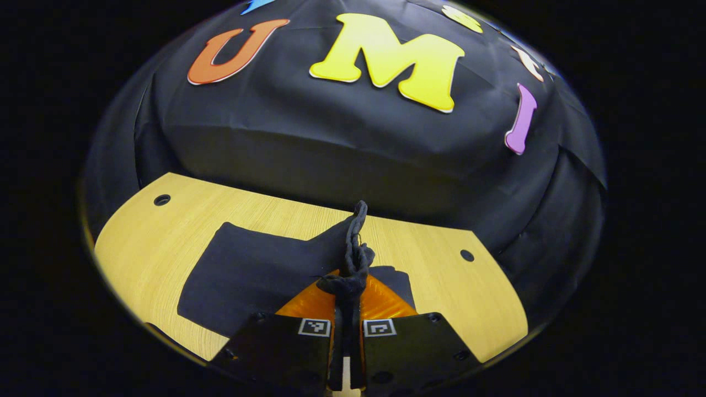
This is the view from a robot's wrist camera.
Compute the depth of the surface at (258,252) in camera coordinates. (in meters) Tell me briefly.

Looks like 0.220 metres.

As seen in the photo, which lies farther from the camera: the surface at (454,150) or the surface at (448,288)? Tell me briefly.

The surface at (454,150) is deeper.

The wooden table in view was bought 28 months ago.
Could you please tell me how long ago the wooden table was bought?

The wooden table was bought 28 months ago.

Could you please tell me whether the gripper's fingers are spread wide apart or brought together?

Brought together

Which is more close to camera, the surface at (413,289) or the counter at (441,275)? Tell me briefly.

The surface at (413,289).

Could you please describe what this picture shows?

A gripper pinches a piece of dark fabric over a light wooden table, with colourful letters on a black cloth backdrop behind it.

